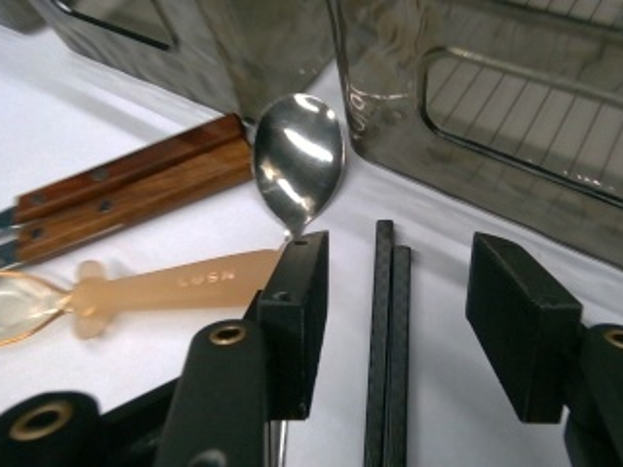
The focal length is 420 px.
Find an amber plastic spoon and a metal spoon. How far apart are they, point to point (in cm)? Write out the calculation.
Amber plastic spoon: pixel (154, 287), depth ≈ 14.0 cm
Metal spoon: pixel (298, 162), depth ≈ 16.1 cm
Offset in the image plane ≈ 6.3 cm
Depth offset = 16.1 − 14.0 = 2.1 cm
Distance = √(offset in the image plane² + depth offset²) = √(6.3² + 2.1²) = 6.6 cm
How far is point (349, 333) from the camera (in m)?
0.139
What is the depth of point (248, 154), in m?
0.167
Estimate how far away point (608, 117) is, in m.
0.098
